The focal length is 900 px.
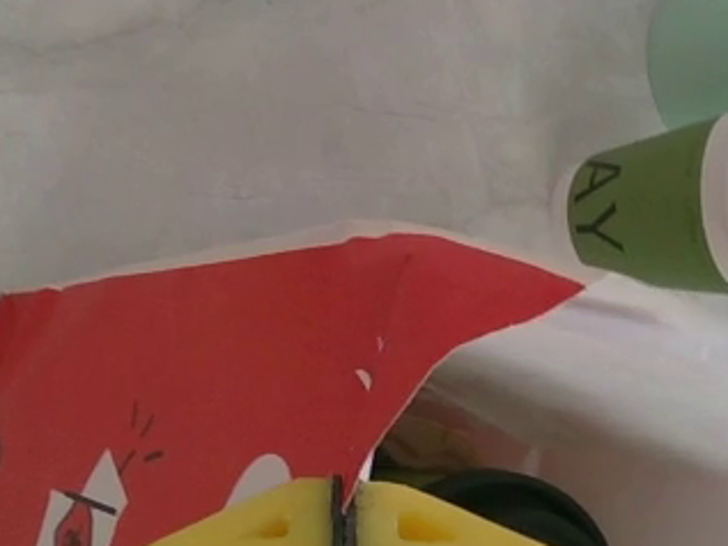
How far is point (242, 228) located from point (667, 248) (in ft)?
0.61

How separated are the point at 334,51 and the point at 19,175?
145 millimetres

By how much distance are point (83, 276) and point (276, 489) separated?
251mm

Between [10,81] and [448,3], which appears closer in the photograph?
[10,81]

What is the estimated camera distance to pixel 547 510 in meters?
0.27

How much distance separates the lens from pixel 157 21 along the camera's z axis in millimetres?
338

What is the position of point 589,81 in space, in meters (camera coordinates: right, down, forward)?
(0.120, -0.103, 0.478)

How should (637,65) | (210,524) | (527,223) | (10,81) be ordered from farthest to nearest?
(637,65) → (527,223) → (10,81) → (210,524)

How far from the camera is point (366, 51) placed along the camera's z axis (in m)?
0.39

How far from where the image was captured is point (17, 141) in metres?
0.31

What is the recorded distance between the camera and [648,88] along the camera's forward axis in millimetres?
507

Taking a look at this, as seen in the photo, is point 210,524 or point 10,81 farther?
point 10,81

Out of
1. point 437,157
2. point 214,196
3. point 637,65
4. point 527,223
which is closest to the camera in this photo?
point 214,196

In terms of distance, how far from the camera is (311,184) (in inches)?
14.84

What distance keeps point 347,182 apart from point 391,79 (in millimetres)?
54

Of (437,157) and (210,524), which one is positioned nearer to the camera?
(210,524)

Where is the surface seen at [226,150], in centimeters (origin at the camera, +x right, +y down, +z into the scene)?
(-5.5, -4.9, 35.4)

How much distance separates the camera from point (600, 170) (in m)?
0.43

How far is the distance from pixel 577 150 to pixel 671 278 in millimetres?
94

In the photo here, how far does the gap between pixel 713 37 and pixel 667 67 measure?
0.101 ft

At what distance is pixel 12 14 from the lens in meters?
0.31

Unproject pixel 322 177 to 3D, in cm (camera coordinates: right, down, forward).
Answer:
(-1.8, -4.1, 38.0)

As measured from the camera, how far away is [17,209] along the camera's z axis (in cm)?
30.7
